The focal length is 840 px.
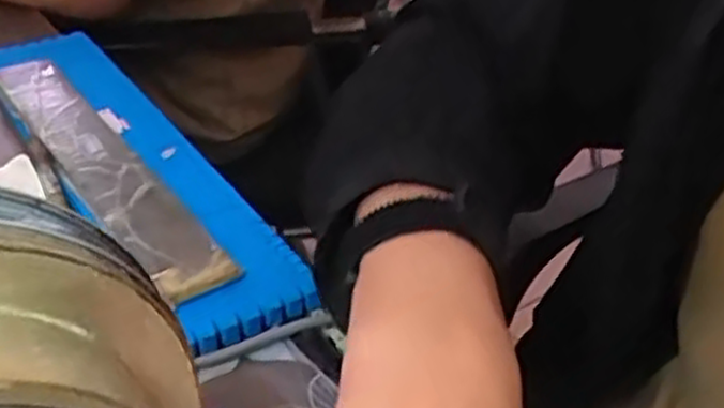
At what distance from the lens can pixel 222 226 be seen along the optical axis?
1.462 ft

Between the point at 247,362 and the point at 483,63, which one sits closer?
the point at 483,63

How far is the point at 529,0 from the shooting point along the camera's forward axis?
1.154 ft

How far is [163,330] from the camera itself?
0.548ft

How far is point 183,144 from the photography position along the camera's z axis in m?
0.52

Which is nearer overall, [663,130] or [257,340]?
[663,130]

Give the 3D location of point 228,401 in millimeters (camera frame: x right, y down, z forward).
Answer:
(-59, 87, 371)

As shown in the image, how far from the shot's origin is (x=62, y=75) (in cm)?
56.7

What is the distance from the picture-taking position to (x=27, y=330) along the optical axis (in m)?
0.14

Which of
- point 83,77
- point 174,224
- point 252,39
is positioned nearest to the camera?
point 174,224

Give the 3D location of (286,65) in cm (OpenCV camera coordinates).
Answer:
(-7.7, -14.0, 85.0)

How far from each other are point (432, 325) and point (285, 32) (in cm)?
55.2

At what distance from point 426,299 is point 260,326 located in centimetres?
14.9

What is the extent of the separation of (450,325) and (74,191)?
0.922ft

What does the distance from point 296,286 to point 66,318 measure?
0.26 meters

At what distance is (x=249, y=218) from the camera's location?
1.484ft

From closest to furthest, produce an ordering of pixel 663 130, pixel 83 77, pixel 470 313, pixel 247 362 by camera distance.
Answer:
pixel 470 313 → pixel 663 130 → pixel 247 362 → pixel 83 77

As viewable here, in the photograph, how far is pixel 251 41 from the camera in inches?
31.01

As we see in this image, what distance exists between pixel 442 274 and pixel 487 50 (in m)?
0.12

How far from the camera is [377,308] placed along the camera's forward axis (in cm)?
28.2

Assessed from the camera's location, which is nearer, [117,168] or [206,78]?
[117,168]

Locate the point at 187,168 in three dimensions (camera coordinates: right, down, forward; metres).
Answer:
(-0.102, -0.021, 0.491)

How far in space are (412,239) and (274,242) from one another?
15.5 centimetres
